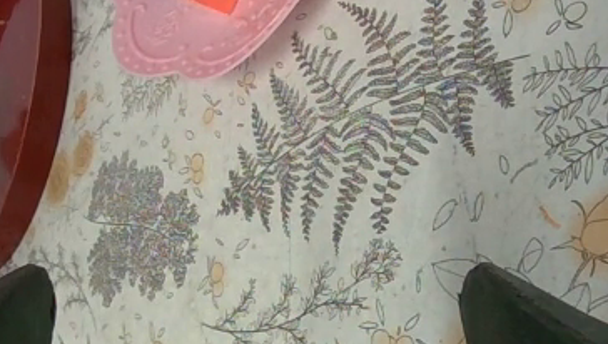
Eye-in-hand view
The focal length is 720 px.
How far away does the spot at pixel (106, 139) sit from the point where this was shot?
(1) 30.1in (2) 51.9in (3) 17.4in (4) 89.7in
3
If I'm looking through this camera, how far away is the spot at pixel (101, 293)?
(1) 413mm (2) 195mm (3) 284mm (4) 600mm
1
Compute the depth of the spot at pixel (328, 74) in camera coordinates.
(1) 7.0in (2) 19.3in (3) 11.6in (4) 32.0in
3
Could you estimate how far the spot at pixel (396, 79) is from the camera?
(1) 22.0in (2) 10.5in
2
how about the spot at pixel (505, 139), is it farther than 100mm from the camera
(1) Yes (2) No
1
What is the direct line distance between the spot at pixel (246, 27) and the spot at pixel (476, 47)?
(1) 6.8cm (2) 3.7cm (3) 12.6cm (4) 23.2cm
3
